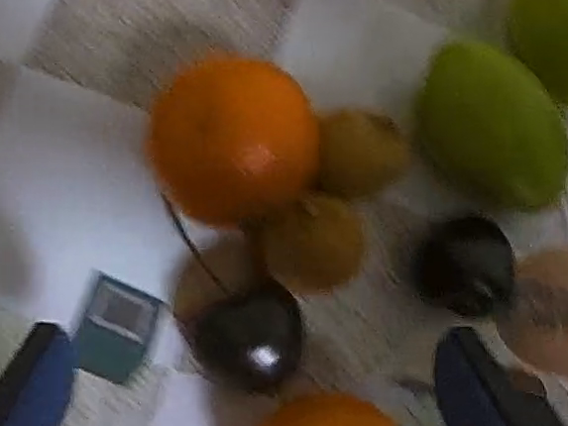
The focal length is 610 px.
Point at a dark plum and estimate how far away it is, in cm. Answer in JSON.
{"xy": [251, 344], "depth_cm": 13.6}
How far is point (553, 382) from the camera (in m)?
0.165
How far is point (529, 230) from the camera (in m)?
0.176
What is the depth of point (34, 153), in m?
0.154
